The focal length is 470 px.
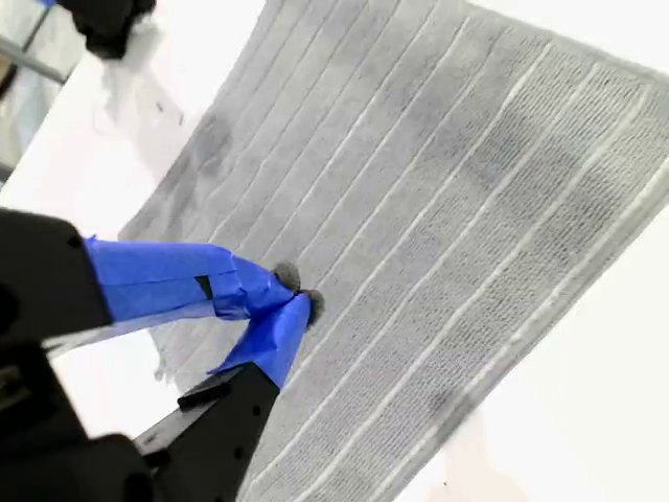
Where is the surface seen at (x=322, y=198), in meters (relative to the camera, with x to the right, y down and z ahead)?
(-0.009, -0.031, 0.279)

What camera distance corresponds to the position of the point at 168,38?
1.430ft

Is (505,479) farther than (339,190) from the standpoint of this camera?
No

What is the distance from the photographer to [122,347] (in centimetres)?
37.4

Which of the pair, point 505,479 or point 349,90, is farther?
point 349,90

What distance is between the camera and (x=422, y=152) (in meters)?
0.242

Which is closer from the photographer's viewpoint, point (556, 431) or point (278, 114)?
point (556, 431)

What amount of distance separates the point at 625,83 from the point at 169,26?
0.393 metres

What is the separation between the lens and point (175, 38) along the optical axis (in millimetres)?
428

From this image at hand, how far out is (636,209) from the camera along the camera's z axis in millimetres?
182

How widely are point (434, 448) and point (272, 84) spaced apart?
0.255m

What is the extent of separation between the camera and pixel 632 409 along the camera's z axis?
6.91 inches

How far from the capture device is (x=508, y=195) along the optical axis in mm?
210

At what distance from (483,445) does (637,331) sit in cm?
7.7

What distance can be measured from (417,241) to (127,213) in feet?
0.964

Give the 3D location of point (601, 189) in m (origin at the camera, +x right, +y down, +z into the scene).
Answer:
(0.105, -0.024, 0.189)

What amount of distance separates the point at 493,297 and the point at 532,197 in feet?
0.152

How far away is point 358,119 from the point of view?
0.898 ft

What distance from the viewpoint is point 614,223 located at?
185 mm

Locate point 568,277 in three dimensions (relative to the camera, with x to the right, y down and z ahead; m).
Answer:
(0.093, 0.011, 0.191)

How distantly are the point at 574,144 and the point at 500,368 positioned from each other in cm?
9.9
